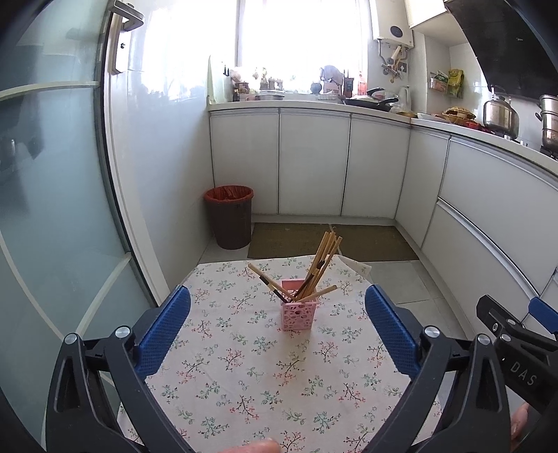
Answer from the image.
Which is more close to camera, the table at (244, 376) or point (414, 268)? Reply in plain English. The nearer one is the table at (244, 376).
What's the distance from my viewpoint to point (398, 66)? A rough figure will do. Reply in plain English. Around 122cm.
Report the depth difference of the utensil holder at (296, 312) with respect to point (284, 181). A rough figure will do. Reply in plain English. My estimate is -84cm.
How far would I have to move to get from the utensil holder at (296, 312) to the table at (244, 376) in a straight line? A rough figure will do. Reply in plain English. 18cm or so.
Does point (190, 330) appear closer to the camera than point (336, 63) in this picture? Yes.
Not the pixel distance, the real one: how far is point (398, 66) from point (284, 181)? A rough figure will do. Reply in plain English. Close to 147cm.
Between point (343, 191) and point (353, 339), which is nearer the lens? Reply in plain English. Looks like point (353, 339).
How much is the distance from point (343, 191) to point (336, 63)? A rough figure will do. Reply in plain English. I'd say 116cm.
